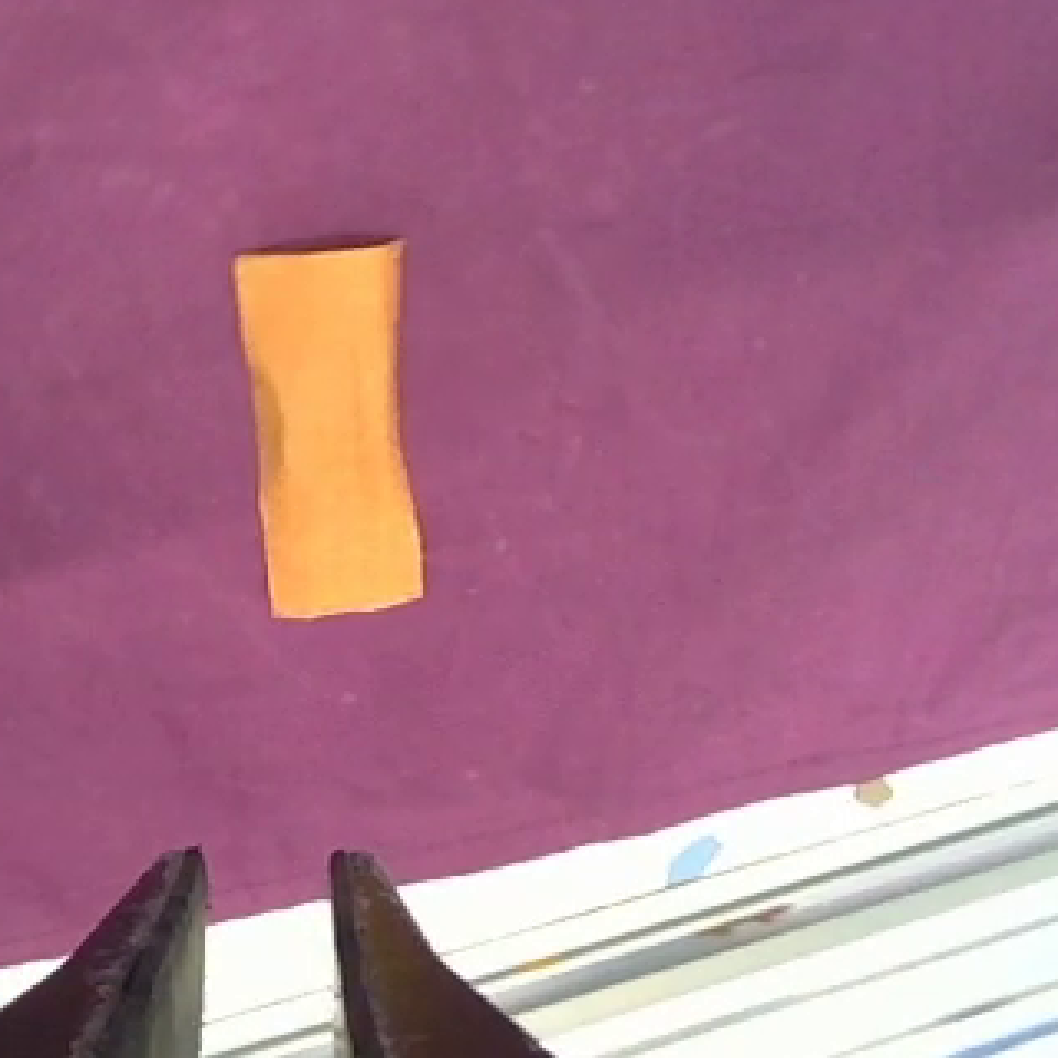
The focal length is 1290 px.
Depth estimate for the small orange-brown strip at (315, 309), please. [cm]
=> Roughly 17.6 centimeters.
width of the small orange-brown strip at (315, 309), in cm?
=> Roughly 2.0 centimeters.
